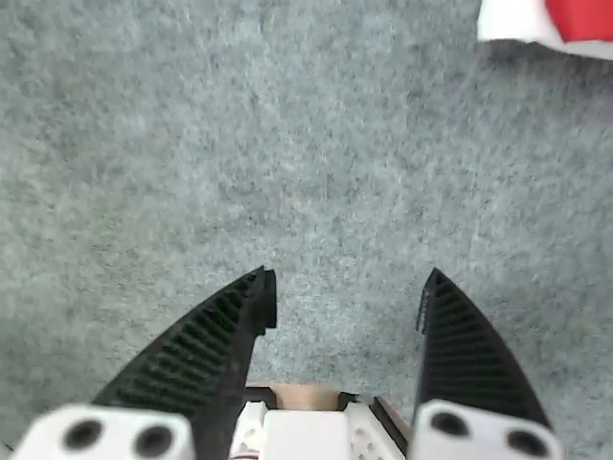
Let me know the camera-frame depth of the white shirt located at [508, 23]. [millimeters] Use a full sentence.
The white shirt located at [508, 23] appears at a camera distance of 139 mm.
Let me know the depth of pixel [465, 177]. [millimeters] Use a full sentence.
Pixel [465, 177] appears at a camera distance of 182 mm.
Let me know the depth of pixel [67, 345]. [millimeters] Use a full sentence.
Pixel [67, 345] appears at a camera distance of 230 mm.
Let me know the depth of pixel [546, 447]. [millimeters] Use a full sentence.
Pixel [546, 447] appears at a camera distance of 73 mm.
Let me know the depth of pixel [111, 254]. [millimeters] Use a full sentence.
Pixel [111, 254] appears at a camera distance of 208 mm.
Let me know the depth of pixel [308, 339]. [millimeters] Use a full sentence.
Pixel [308, 339] appears at a camera distance of 217 mm.
